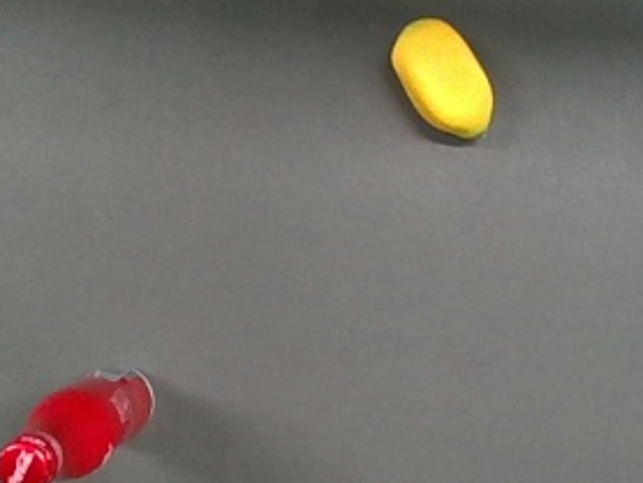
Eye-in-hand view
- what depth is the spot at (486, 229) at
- 24.8 inches
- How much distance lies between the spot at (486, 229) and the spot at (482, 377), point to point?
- 4.0 inches
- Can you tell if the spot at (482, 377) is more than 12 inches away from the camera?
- Yes
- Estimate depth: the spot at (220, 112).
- 24.9 inches
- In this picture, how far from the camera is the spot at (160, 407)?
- 25.3 inches
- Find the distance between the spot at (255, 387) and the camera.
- 25.1 inches
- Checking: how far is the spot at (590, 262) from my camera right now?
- 24.7 inches
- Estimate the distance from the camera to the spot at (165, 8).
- 24.9 inches
